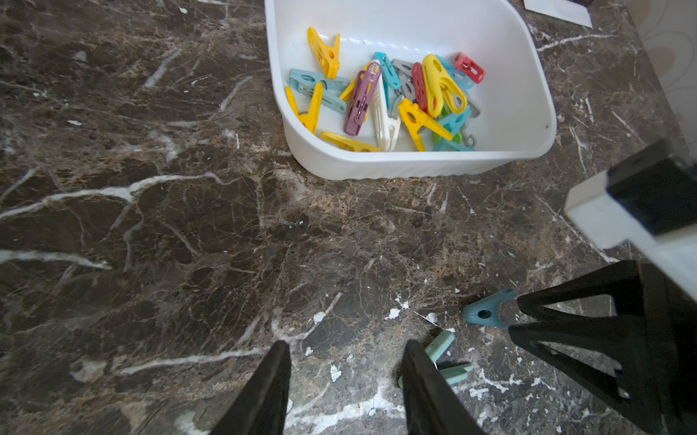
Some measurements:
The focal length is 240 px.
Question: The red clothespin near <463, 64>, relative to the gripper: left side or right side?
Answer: right

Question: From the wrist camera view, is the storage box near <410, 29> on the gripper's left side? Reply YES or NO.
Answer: NO

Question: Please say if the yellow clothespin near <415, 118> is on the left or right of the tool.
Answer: right

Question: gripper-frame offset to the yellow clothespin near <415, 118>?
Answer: right: 0.065 m, then up: 0.063 m, then forward: 0.177 m

